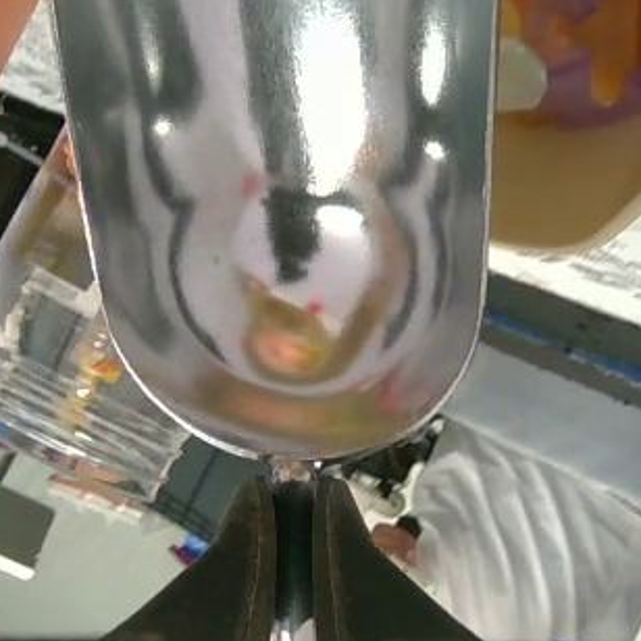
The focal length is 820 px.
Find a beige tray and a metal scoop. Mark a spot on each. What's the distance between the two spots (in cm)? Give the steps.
Beige tray: pixel (569, 188), depth ≈ 14.9 cm
Metal scoop: pixel (277, 42), depth ≈ 10.2 cm
Offset in the image plane ≈ 5.2 cm
Depth offset = 14.9 - 10.2 = 4.7 cm
Distance = sqrt(offset in the image plane^2 + depth offset^2) = sqrt(5.2^2 + 4.7^2) = 7.0 cm
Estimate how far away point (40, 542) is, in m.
1.154
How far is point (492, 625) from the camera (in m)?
1.020
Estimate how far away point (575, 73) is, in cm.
13.8
